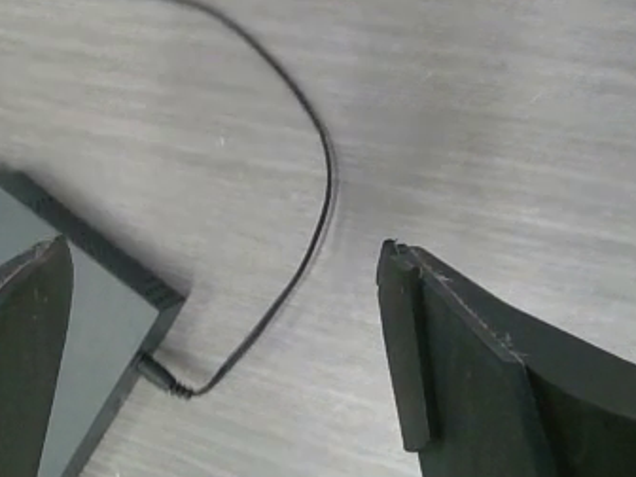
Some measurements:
Question: Would you say the point at [59, 89] sits under 20 centimetres away from the camera? Yes or no?
Answer: no

Question: How much distance lies between the point at [390, 455] and the point at [106, 351], point to point, in cm? Digits only.
Answer: 11.9

Question: Estimate the true distance between the point at [591, 409] and the point at [451, 142]. Measure in cm. Digits only.
Answer: 21.5

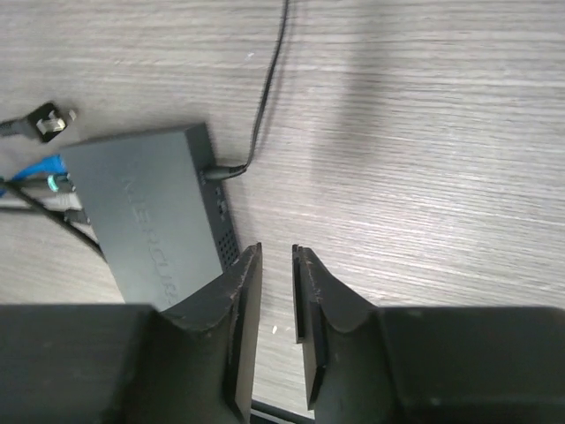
Question: Would you say the point at [119, 70] sits under 10 centimetres away from the camera? Yes or no?
Answer: no

Question: How much distance lies between the point at [27, 158] and the point at [452, 289], point to point, in cm? Digits only.
Answer: 32.4

Question: Estimate the true distance between the point at [50, 200] and the point at [168, 104]. Measure in cm. Digits only.
Answer: 12.9

